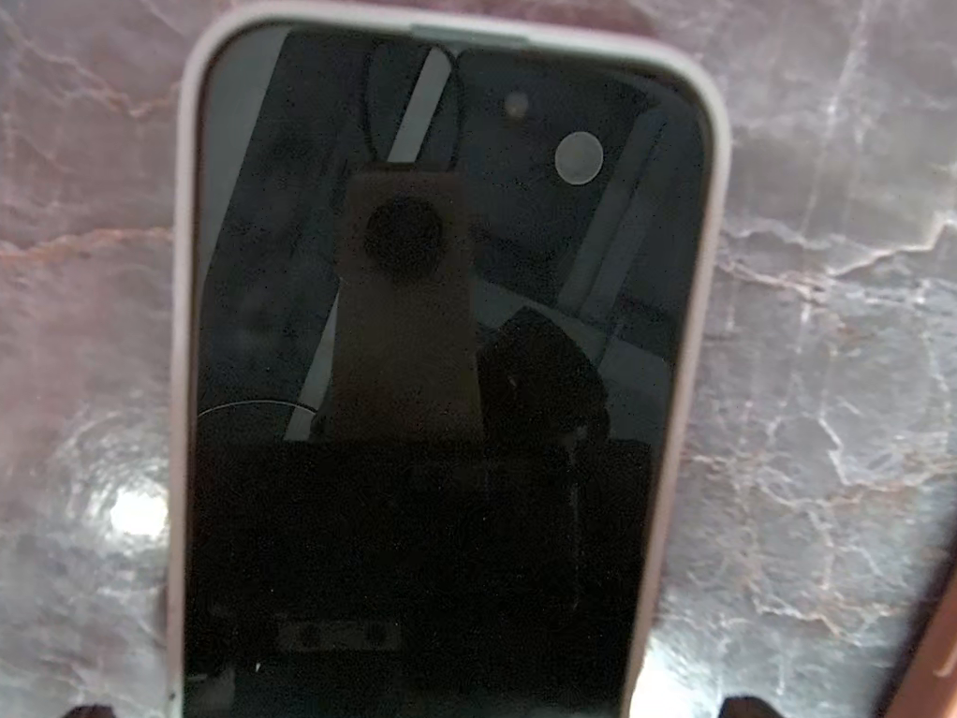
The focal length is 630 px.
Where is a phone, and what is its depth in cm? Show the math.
Pixel: (451, 184)
Endpoints: (171, 468), (671, 480)
Apparent span = √((671 − 171)² + (480 − 468)²) = 500 px
Real span ≈ 7.8 cm
Depth = focal length × real span / apparent span = 630 × 7.8 / 500 = 9.8 cm
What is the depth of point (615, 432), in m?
0.097
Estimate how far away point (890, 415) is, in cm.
10.5
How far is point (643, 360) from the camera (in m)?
0.095
